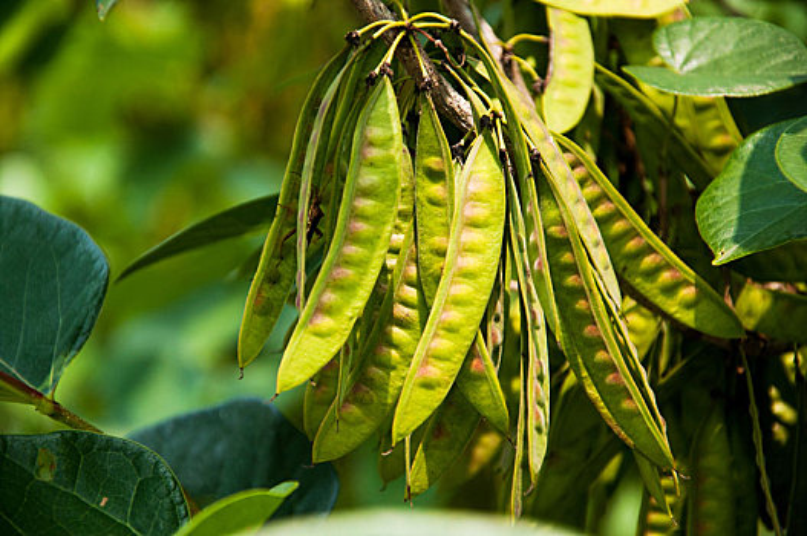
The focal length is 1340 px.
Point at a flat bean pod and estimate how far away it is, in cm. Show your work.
Pixel: (437, 248)
Edges: (424, 98), (504, 432)
Apparent size = sqrt((504 - 424)**2 + (432 - 98)**2) = 343 px
Actual size ~ 8.2 cm
Depth = focal length * actual size / apparent size = 1340 * 8.2 / 343 = 32.0 cm
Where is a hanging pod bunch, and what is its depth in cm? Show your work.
Pixel: (460, 270)
Edges: (317, 77), (657, 495)
Apparent size = sqrt((657 - 317)**2 + (495 - 77)**2) = 539 px
Actual size ~ 12.9 cm
Depth = focal length * actual size / apparent size = 1340 * 12.9 / 539 = 32.1 cm
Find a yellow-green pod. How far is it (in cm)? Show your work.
Pixel: (280, 230)
Edges: (244, 365), (345, 49)
Apparent size = sqrt((345 - 244)**2 + (365 - 49)**2) = 332 px
Actual size ~ 8.1 cm
Depth = focal length * actual size / apparent size = 1340 * 8.1 / 332 = 32.7 cm
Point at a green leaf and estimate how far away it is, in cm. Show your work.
Pixel: (242, 455)
Edges: (132, 434), (337, 481)
Apparent size = sqrt((337 - 132)**2 + (481 - 434)**2) = 210 px
Actual size ~ 6.9 cm
Depth = focal length * actual size / apparent size = 1340 * 6.9 / 210 = 44.0 cm
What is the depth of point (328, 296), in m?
0.306
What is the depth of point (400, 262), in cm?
32.1
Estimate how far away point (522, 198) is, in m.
0.319
